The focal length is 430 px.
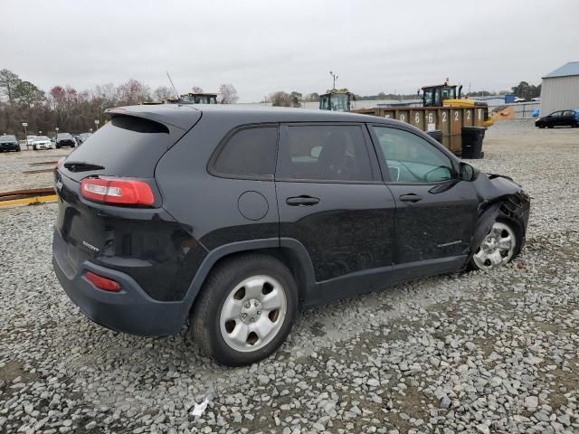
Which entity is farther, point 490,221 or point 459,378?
point 490,221

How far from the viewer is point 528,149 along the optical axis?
1934 centimetres

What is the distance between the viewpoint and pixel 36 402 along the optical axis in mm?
2604

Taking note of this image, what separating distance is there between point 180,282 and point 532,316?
9.45ft

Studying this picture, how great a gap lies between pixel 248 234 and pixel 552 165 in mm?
13756

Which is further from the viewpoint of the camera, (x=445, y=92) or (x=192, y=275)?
(x=445, y=92)

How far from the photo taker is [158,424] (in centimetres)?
242

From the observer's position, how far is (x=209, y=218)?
8.52 ft

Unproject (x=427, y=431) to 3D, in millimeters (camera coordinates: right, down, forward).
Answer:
(753, 1172, 2359)

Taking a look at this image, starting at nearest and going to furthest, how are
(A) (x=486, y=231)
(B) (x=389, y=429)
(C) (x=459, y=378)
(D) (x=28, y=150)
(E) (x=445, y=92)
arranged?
(B) (x=389, y=429)
(C) (x=459, y=378)
(A) (x=486, y=231)
(E) (x=445, y=92)
(D) (x=28, y=150)

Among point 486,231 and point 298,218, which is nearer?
point 298,218

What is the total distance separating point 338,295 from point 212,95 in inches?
874

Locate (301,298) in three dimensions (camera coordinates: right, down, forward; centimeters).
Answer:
(9, 60, 318)

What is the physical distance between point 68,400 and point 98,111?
85.8m

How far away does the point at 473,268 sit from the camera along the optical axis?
14.6 feet

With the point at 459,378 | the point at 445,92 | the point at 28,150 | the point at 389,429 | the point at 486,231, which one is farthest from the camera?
the point at 28,150

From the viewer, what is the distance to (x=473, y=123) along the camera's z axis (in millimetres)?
17422

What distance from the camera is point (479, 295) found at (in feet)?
13.1

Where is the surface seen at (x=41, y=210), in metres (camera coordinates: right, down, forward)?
(-4.70, -0.13, 8.18)

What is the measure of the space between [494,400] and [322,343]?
3.90 feet

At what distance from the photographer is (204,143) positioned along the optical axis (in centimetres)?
271

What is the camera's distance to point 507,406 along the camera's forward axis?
99.8 inches

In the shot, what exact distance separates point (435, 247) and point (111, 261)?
105 inches
